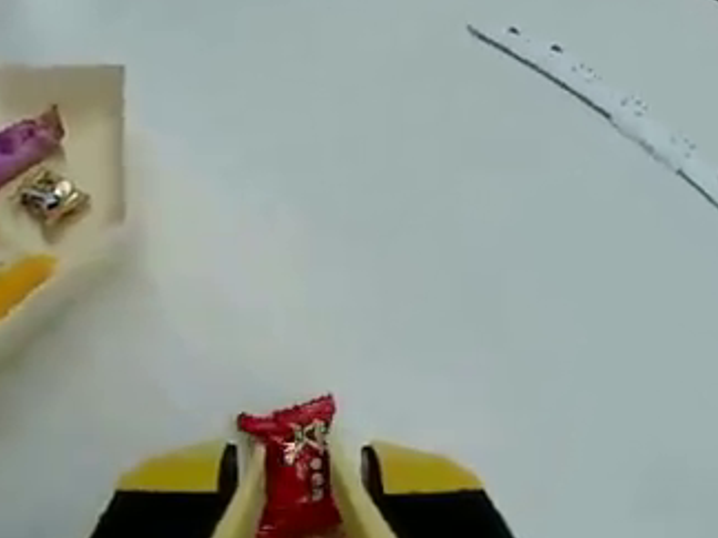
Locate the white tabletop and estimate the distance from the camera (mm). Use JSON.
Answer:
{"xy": [490, 193], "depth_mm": 211}

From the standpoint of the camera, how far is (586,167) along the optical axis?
22.8 cm

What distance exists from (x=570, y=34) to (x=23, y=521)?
0.452m

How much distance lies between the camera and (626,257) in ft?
0.640

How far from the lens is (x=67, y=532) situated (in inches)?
4.56

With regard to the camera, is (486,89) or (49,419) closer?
(49,419)

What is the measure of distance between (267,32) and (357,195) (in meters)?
0.165

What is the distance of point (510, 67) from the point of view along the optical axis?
27.9 cm

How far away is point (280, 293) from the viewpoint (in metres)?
0.175

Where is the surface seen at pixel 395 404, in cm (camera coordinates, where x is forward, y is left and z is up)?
(15.4, -1.3, -4.6)

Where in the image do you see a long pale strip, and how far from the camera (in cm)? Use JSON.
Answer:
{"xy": [645, 138], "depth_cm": 24.9}

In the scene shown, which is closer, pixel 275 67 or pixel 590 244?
pixel 590 244

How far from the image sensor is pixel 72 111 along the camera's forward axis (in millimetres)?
214

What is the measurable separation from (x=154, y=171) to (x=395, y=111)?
5.10 inches

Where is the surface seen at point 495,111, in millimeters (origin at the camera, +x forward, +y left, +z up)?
(248, -79, 88)

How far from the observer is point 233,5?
1.031 ft

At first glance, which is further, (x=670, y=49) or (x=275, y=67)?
(x=670, y=49)

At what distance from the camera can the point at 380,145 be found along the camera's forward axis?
0.737 feet

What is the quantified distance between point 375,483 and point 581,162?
210 millimetres

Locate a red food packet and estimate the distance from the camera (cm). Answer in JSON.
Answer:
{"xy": [295, 516], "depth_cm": 12.3}
